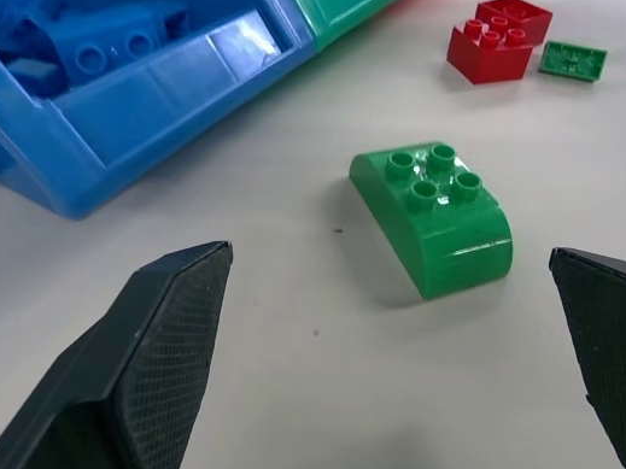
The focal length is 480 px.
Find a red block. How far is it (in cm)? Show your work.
Location: (526, 17)
Edges: (480, 3), (547, 31)
Size in pixels = sqrt((547 - 480)**2 + (31 - 3)**2) = 73 px
Actual size ~ 4.1 cm
Depth = focal length * actual size / size in pixels = 480 * 4.1 / 73 = 27.0 cm
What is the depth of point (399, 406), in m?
0.113
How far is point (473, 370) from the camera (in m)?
0.123
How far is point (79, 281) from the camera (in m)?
0.133
